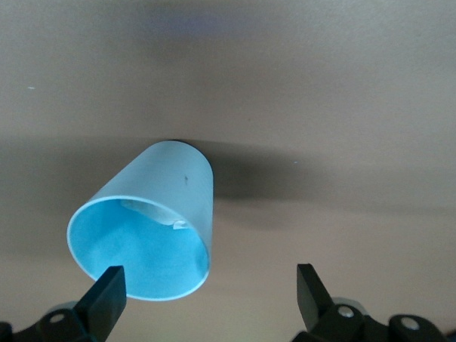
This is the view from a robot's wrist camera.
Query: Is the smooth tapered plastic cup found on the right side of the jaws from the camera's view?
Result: no
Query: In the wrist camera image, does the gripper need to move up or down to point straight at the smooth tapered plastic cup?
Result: up
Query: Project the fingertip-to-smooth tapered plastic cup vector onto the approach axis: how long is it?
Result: roughly 4.5 cm
